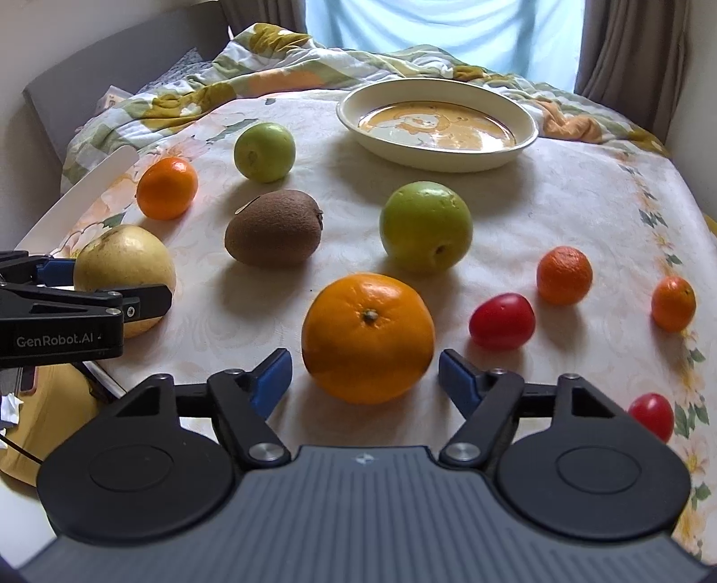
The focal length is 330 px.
what depth is the spot at (x=611, y=233) at
Answer in cm. A rough figure will do. Reply in plain English.
Close to 21 cm.
Say which is nearer to the lens: the spot at (x=507, y=387) or the spot at (x=220, y=55). Reply in plain English.
The spot at (x=507, y=387) sits closer.
Is the spot at (x=541, y=45) further away from the camera than the spot at (x=369, y=38)?
no
Work out how far the spot at (x=171, y=282) is from the camera's viewpoint. Answer in cm. A rough figure will do. Reply in plain English.
The camera is 18 cm from the spot at (x=171, y=282).
What is the distance between the camera and the spot at (x=511, y=184), in cm? A rough figure will do. Reply in plain English.
Roughly 25 cm.
For the log: distance between the spot at (x=507, y=387) and the spot at (x=369, y=38), in cm? A rough figure will do. Reply in plain English.
Approximately 169 cm.
